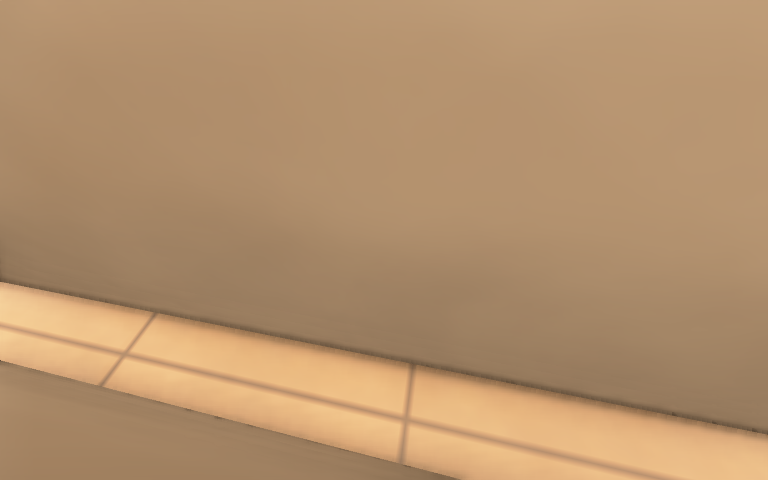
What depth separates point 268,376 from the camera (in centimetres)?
44.5

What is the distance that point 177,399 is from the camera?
0.429 m

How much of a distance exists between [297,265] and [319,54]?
0.616 feet

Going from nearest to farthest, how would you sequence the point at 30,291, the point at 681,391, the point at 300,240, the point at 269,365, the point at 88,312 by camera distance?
the point at 300,240, the point at 681,391, the point at 269,365, the point at 88,312, the point at 30,291

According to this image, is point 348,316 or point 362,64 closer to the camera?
point 362,64

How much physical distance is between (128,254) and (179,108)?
0.276 metres

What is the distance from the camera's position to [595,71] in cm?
9.8

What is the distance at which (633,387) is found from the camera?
334 millimetres

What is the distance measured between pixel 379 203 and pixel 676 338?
0.907 ft

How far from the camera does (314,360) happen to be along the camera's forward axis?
0.457 metres

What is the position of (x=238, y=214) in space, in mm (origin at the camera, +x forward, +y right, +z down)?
(213, -115, -20)

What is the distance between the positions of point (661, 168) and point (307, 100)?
6.47 inches

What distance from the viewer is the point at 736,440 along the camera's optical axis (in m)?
0.369

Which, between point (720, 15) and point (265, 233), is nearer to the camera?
point (720, 15)

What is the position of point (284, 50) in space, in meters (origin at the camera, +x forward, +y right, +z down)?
(0.113, -0.042, -0.080)

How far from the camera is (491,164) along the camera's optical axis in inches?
5.34

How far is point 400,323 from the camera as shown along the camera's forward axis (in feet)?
1.055

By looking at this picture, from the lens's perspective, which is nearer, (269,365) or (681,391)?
(681,391)

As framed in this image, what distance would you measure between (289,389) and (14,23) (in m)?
0.458

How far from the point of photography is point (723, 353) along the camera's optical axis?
0.758 ft

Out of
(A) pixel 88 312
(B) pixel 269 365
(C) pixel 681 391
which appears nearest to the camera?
(C) pixel 681 391

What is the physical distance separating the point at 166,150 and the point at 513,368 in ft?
1.434

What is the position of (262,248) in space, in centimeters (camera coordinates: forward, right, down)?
(24.7, -11.1, 0.8)
